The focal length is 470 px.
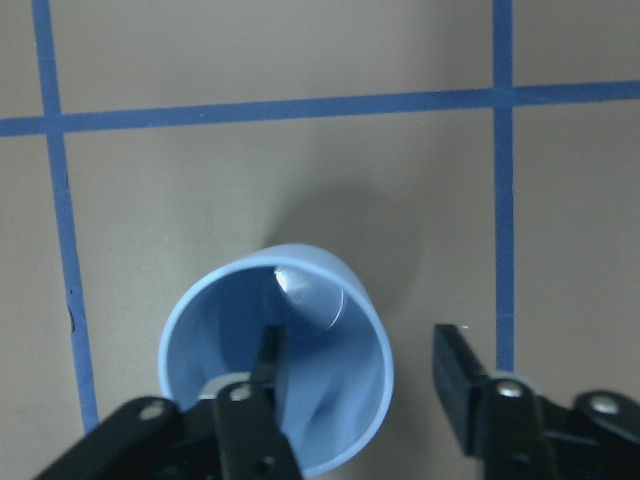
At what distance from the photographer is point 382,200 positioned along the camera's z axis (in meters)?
0.249

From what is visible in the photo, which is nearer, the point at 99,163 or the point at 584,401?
the point at 584,401

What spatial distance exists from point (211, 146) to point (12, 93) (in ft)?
0.364

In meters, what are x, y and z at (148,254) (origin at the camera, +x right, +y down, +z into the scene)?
(-0.099, 0.009, 0.258)

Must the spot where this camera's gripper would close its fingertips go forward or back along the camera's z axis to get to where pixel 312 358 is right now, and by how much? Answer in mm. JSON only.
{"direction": "forward", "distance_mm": 75}

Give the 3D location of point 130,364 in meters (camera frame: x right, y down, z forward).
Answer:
(-0.113, 0.072, 0.268)

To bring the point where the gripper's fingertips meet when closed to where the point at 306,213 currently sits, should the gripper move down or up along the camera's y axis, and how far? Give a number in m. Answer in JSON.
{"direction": "up", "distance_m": 0.052}

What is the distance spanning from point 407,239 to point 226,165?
105mm

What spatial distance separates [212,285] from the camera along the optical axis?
0.601ft

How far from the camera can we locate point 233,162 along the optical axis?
24.9 cm

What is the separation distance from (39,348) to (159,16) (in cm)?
19.7

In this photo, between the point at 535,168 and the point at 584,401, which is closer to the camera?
the point at 584,401

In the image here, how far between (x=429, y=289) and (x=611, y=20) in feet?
0.536

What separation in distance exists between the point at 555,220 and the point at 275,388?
19.1 centimetres

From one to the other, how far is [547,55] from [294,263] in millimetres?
173

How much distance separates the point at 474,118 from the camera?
24.1cm

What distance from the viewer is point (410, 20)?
0.775ft

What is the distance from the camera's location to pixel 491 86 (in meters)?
0.239

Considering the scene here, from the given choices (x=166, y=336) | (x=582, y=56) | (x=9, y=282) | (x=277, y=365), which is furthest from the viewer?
(x=9, y=282)

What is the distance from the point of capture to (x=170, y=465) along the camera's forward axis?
99 mm

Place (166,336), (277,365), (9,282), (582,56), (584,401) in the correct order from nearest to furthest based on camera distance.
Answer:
(584,401)
(277,365)
(166,336)
(582,56)
(9,282)

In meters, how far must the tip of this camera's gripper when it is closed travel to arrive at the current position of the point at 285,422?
0.052

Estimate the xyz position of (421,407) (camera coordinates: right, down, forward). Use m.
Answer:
(0.053, 0.096, 0.264)

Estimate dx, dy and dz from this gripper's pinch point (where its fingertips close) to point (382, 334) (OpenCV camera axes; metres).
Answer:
(0.007, -0.007, -0.004)

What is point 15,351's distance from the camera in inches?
10.61

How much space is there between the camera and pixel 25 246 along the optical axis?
260 millimetres
